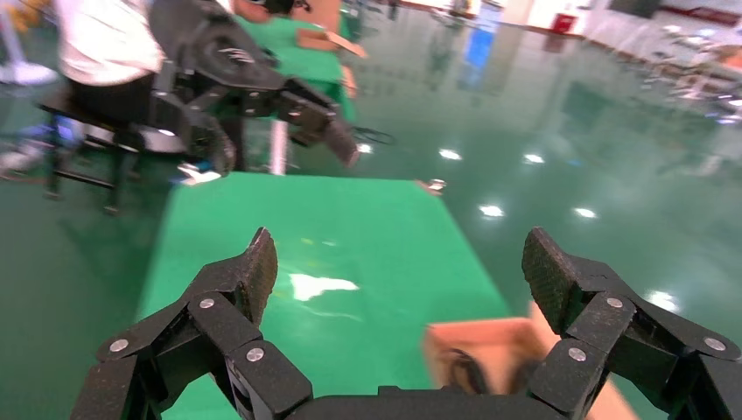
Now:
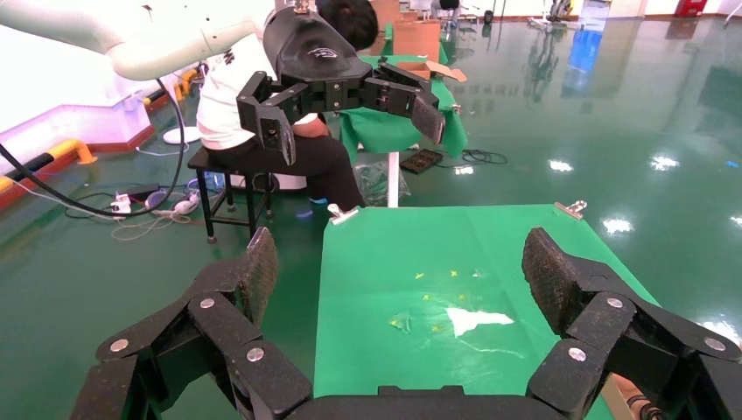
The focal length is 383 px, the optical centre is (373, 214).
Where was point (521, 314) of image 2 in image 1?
[364, 281]
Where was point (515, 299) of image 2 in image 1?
[363, 267]
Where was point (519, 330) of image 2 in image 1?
[360, 295]
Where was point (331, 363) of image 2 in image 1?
hidden
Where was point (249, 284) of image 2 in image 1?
on the gripper
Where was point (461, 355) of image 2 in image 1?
[299, 320]
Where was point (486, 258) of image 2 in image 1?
[343, 228]
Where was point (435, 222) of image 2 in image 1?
[299, 191]
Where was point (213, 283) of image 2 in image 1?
on the gripper
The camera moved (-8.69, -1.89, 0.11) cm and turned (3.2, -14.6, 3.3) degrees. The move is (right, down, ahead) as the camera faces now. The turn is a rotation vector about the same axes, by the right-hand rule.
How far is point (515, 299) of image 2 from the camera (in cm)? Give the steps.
In image 1: (363, 267)
Lens distortion: small
With the camera's turn undone = (363, 267) rotated by (-3.2, 14.6, -3.3) degrees = (466, 288)
Disparity in x = 466 - 515 = -49 px
Pixels from centre = 466 - 373 = 93 px
Depth = (focal length * move right - pixels from centre * move ahead) / disparity = (383 * (-8.69) - 93 * 0.11) / (-49) = (-3328.27 - 10.23) / (-49) = -3338.5 / (-49) = 68.1 cm
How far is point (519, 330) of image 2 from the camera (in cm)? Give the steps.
In image 1: (360, 295)
Lens distortion: small
With the camera's turn undone = (360, 295) rotated by (-3.2, 14.6, -3.3) degrees = (465, 318)
Disparity in x = 465 - 519 = -54 px
Pixels from centre = 465 - 373 = 92 px
Depth = (focal length * move right - pixels from centre * move ahead) / disparity = (383 * (-8.69) - 92 * 0.11) / (-54) = (-3328.27 - 10.12) / (-54) = -3338.39 / (-54) = 61.8 cm
